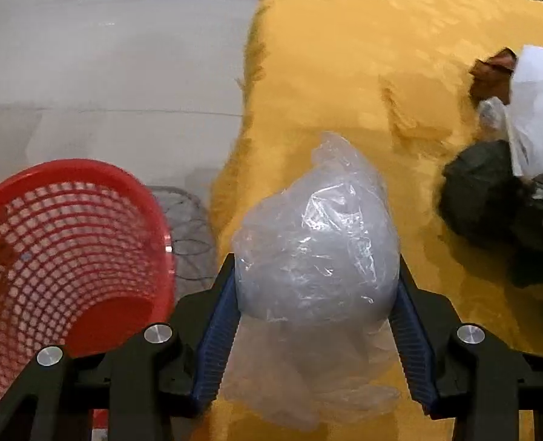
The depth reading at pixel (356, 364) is 12.0 cm.
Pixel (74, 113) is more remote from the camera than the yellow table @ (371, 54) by 48.7 cm.
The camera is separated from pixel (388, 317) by 10.7 cm.
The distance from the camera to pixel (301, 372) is 11.7 cm.
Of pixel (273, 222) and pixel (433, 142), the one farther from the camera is pixel (433, 142).
